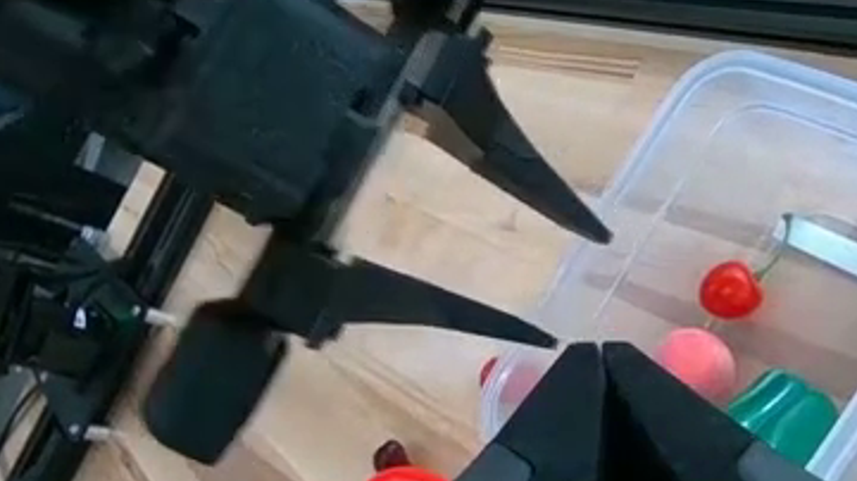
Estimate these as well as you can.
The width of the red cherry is 2.6 centimetres.
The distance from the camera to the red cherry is 31.6 centimetres.
